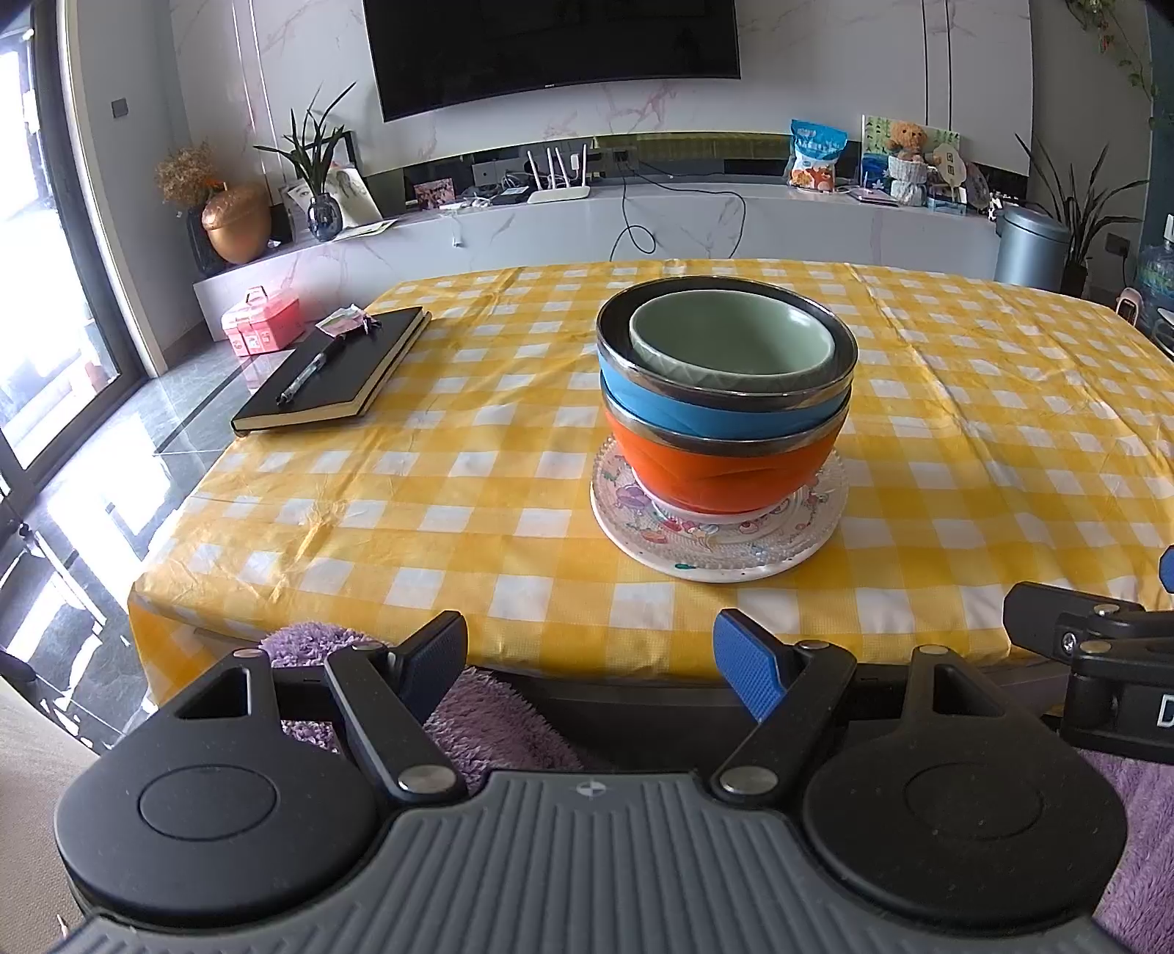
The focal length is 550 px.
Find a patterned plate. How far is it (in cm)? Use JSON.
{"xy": [720, 542], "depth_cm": 28.0}
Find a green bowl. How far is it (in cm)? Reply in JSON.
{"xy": [734, 340], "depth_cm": 28.1}
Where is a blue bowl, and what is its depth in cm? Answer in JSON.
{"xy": [661, 399], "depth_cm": 22.5}
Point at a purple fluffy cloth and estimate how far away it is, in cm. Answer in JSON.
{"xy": [485, 727], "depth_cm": 22.2}
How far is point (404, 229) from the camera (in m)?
1.662
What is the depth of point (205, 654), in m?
0.329
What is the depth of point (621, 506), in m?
0.306
